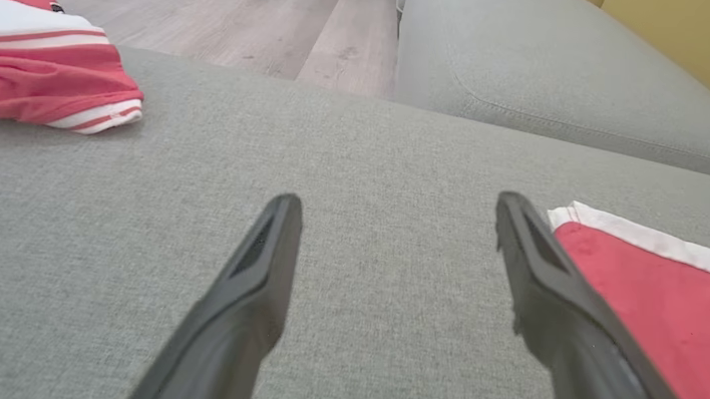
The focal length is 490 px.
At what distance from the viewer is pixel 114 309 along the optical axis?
214mm

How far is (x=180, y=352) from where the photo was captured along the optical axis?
69 millimetres

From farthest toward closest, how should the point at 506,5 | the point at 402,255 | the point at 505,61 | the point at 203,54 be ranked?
1. the point at 203,54
2. the point at 506,5
3. the point at 505,61
4. the point at 402,255

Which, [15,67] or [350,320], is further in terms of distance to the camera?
[15,67]

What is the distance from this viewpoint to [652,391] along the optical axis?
6.1 centimetres

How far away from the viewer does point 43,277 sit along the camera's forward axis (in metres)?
0.220

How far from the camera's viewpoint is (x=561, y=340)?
0.251 ft

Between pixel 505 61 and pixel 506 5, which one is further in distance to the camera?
pixel 506 5

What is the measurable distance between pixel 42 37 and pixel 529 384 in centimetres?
34.6

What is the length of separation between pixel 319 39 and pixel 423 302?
5.037 feet

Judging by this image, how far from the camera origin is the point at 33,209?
250mm

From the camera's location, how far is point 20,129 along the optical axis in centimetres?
30.4

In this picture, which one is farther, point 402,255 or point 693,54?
point 693,54

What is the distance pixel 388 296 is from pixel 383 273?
0.015 meters

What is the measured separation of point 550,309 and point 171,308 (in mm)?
180

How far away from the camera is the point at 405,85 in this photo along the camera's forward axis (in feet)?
3.064

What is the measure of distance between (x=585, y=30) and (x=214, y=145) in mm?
891

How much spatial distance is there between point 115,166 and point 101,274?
0.082 meters

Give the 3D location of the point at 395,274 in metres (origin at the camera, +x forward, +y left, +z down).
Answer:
(0.254, -0.021, 0.038)

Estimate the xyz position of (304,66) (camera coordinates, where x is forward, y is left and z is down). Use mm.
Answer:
(1421, 146, -388)

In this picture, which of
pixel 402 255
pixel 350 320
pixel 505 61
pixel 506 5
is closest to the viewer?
pixel 350 320

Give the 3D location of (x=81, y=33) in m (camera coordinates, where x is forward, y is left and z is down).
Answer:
(0.330, 0.181, -0.111)

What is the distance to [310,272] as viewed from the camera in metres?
0.246
